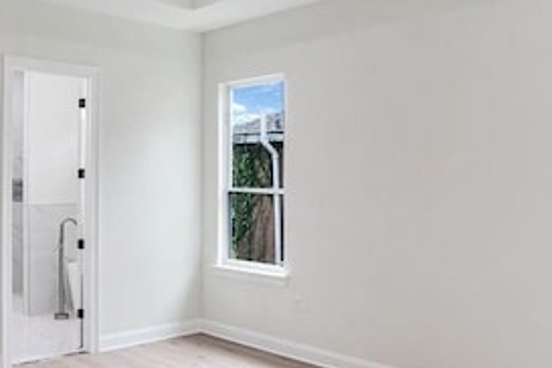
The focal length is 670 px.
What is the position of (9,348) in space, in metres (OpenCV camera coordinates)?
(-1.99, 1.22, 4.77)

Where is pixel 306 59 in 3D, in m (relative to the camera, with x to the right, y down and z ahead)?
(0.22, -0.96, 5.21)

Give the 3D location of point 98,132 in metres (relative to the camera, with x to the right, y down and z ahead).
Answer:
(-1.47, -0.42, 5.34)

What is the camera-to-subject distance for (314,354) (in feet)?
16.9

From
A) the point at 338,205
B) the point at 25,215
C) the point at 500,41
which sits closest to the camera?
the point at 500,41

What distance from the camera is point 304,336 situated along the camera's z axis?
17.2 ft

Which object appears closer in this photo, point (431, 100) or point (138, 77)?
point (431, 100)

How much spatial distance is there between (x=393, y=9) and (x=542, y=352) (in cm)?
239

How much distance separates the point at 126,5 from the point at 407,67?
2.17 metres

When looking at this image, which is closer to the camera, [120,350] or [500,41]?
[500,41]

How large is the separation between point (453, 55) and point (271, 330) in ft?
8.51

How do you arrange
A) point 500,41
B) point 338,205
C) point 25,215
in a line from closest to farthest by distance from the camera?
point 500,41, point 338,205, point 25,215

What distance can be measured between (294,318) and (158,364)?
1.12 m

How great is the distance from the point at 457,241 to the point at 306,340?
153cm

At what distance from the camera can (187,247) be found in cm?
601

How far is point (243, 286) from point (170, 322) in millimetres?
768

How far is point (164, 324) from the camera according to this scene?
5.83 m

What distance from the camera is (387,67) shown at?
4697 millimetres

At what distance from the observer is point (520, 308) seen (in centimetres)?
406

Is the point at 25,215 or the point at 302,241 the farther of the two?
the point at 25,215

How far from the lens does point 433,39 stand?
444cm

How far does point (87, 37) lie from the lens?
5.23 metres

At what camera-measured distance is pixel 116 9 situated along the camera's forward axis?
16.9 ft
